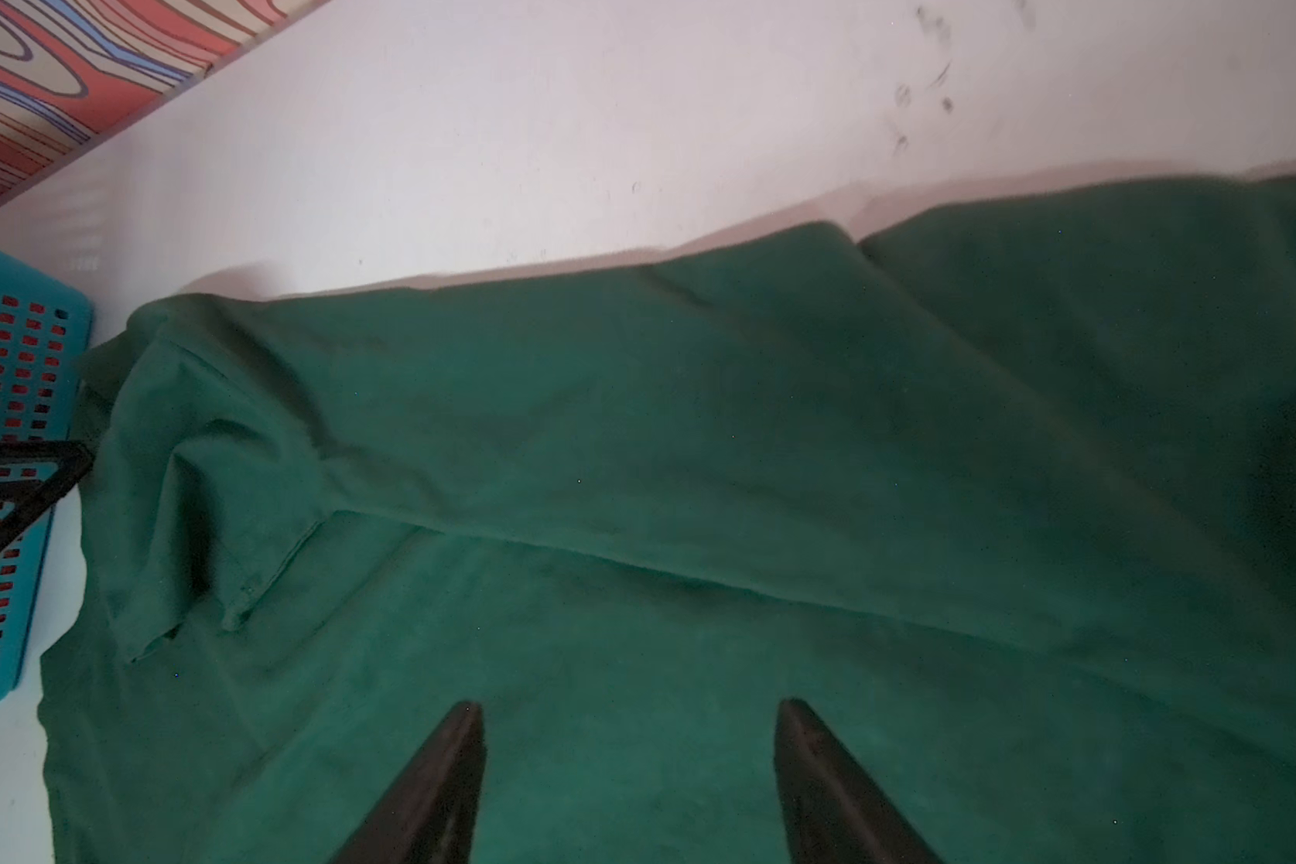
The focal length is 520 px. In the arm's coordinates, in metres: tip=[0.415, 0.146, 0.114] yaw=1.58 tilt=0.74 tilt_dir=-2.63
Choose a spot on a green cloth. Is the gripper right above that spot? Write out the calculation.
Green cloth: at (969, 478)
Going straight down, the gripper lands at: (726, 634)
Offset right in the image ≈ 0.073 m
Offset up in the image ≈ 0.046 m
Image right, in the arm's axes = (cos(yaw), sin(yaw)) = (cos(1.58), sin(1.58)) = (-0.009, 1.000)
Image up, in the arm's axes = (-sin(yaw), cos(yaw)) = (-1.000, -0.009)
Move = offset right × image right + offset up × image up = 0.073 × (-0.009, 1.000) + 0.046 × (-1.000, -0.009) = (-0.047, 0.073) m
Target = tip + move = (0.415, 0.146) + (-0.047, 0.073) = (0.368, 0.219) m
Distance to move = √((-0.047)² + 0.073²) = 0.087 m
Lined up (within 0.02 m)? 0.087 ≥ 0.02, so no
